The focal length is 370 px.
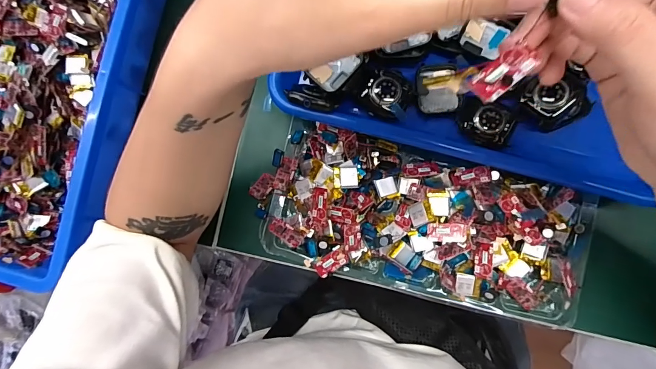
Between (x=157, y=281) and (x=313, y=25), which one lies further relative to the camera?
(x=157, y=281)

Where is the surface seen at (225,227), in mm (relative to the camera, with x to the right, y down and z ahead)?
(-97, 41, 351)

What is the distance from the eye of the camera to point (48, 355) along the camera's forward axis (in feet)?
0.65

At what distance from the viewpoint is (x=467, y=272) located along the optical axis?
1.025 ft

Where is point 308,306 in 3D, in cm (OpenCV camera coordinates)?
(-2.5, 16.2, 49.2)

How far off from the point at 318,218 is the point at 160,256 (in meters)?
0.12

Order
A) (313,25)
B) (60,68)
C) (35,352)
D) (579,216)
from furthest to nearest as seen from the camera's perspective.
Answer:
(60,68) > (579,216) > (35,352) > (313,25)

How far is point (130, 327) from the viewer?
21.6 centimetres

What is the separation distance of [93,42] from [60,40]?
0.03 m

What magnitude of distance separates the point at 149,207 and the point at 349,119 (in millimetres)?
165

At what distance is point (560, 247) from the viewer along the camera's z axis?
0.936 ft

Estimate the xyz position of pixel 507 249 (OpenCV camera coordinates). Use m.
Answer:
(0.142, 0.051, 0.292)

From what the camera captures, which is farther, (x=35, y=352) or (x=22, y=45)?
(x=22, y=45)

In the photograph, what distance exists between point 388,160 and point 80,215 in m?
0.26

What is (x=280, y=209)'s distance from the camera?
0.33m

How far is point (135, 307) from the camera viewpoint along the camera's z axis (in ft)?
0.73

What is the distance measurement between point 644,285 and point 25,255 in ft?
1.69

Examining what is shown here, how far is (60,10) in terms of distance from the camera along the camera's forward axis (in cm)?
33.7

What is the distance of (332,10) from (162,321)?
0.696 ft

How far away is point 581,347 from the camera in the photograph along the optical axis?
64.5 centimetres

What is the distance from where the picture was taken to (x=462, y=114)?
12.15 inches

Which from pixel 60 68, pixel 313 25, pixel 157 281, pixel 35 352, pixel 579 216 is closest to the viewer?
pixel 313 25

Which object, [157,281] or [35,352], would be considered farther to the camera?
[157,281]
